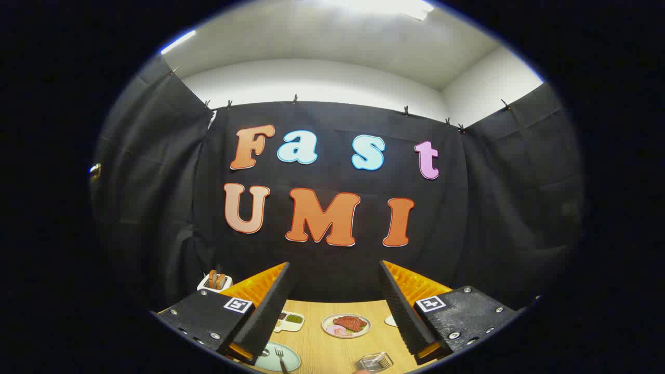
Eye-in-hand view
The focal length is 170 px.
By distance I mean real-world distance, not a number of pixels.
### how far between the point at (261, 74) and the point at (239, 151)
~945mm

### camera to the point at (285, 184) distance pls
~870mm

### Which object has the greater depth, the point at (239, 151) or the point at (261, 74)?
The point at (261, 74)

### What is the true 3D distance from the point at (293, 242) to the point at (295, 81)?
~1334mm

